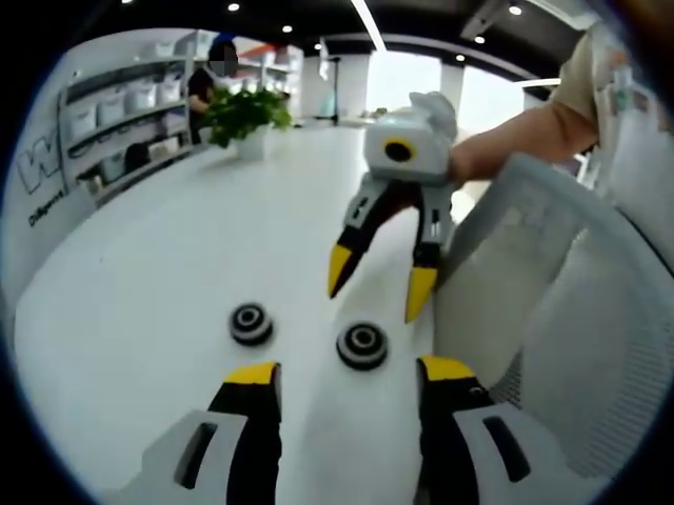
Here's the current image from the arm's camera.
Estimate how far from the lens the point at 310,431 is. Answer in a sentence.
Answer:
Seen from the camera, the point at 310,431 lies at a depth of 12.7 centimeters.
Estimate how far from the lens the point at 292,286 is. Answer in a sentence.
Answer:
Seen from the camera, the point at 292,286 lies at a depth of 24.3 centimeters.
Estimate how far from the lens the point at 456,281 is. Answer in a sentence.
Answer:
Seen from the camera, the point at 456,281 lies at a depth of 26.9 centimeters.
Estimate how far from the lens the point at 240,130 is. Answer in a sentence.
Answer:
Seen from the camera, the point at 240,130 lies at a depth of 61.5 centimeters.
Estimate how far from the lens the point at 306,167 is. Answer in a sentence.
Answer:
Seen from the camera, the point at 306,167 lies at a depth of 61.8 centimeters.
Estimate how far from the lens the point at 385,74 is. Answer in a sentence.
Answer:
Seen from the camera, the point at 385,74 lies at a depth of 366.3 centimeters.
